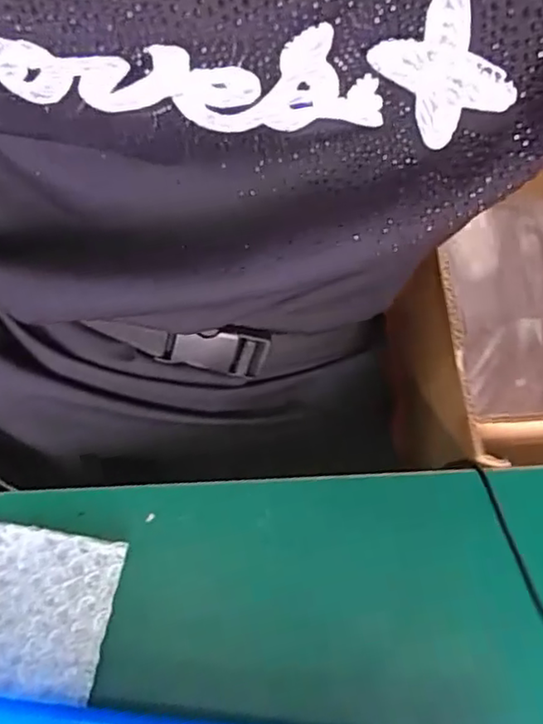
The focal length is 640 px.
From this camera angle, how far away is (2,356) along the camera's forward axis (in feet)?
1.195

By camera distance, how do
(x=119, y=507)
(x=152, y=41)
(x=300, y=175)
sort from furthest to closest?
(x=119, y=507)
(x=300, y=175)
(x=152, y=41)

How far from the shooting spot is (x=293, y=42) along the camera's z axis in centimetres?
16.5

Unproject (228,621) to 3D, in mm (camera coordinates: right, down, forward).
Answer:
(-22, 133, 321)

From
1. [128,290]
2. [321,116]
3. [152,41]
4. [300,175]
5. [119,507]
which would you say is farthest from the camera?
[119,507]

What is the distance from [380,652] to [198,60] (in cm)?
26.8

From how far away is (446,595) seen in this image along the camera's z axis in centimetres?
31.9

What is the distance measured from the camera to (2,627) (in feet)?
1.049

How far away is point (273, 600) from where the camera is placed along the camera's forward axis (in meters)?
0.323

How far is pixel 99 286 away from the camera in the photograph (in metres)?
0.312

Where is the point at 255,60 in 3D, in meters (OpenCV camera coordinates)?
(-0.003, -0.076, 0.172)

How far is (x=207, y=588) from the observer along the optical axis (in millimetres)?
328

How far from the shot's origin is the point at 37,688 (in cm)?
30.0

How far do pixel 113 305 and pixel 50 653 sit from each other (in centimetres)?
16.7

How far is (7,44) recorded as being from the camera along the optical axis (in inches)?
7.40

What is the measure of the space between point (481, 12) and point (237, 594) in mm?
275

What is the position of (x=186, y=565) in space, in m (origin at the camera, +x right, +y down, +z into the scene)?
(-0.043, 0.106, 0.332)

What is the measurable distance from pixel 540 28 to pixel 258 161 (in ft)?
0.377

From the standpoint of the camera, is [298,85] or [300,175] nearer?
[298,85]

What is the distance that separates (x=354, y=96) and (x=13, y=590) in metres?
0.279

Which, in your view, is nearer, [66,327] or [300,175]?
[300,175]

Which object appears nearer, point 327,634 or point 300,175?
point 300,175
